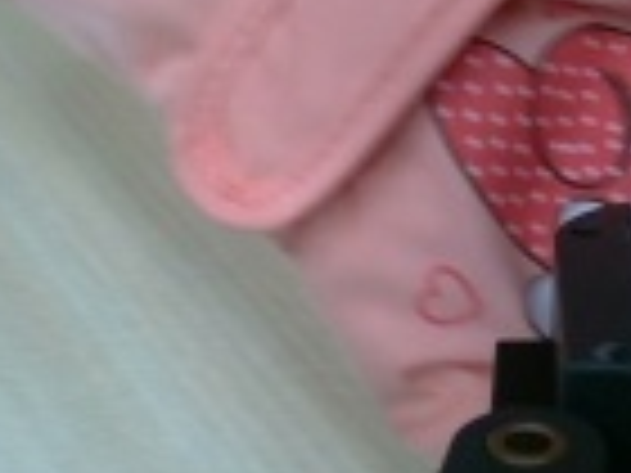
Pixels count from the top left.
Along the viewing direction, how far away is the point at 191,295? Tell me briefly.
Estimated at 144 mm.
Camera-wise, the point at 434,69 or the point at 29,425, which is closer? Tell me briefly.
The point at 434,69 is in front.
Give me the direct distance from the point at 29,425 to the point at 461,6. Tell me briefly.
84 mm
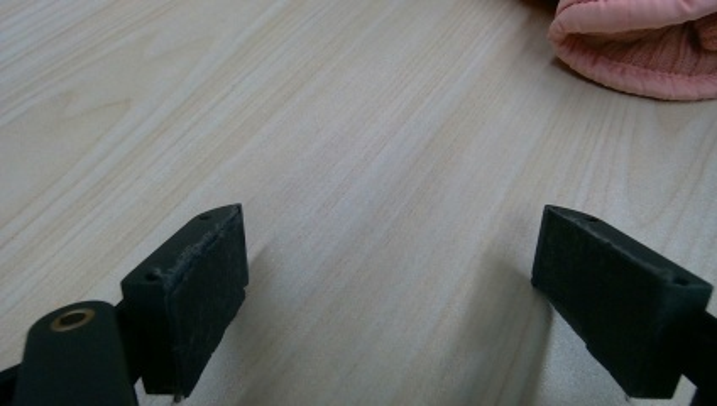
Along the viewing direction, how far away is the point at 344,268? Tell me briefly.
Estimated at 106 mm.
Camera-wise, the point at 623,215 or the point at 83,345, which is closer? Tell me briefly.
The point at 83,345 is in front.
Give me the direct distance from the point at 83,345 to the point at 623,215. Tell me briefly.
138 mm
